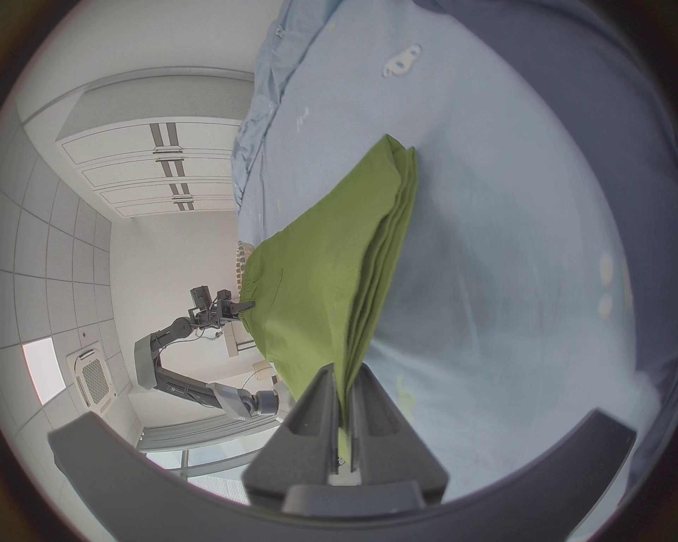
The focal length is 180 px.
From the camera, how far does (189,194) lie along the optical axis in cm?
156.6

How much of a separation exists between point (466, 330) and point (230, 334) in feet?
12.103

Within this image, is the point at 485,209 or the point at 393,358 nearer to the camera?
the point at 485,209

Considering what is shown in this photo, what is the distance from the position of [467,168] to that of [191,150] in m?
1.739

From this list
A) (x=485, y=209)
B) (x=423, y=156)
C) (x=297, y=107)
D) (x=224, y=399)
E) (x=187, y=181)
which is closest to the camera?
(x=485, y=209)

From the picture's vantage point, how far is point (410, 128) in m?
0.128

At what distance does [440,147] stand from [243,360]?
13.369ft

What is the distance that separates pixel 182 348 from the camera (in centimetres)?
256.5

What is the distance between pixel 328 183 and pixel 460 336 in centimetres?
23.3

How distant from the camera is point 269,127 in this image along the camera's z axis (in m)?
0.477

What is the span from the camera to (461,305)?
4.54 inches

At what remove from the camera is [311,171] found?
0.273m

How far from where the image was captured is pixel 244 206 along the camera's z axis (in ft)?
3.214

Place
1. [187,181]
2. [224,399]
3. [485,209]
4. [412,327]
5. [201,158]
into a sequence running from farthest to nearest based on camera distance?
[187,181] → [201,158] → [224,399] → [412,327] → [485,209]

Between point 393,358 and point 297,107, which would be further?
point 297,107

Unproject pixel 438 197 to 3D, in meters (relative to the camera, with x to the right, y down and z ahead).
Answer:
(0.076, -0.056, 0.121)

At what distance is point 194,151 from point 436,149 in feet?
5.620

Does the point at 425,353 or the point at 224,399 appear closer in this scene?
the point at 425,353

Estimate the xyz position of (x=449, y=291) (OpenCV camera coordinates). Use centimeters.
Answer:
(8.3, 1.5, 12.3)

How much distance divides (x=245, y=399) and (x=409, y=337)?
58.7 centimetres

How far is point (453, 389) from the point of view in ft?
0.390

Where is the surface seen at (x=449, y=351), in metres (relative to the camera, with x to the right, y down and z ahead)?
(0.088, 0.063, 0.123)

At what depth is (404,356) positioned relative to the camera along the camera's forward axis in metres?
0.161
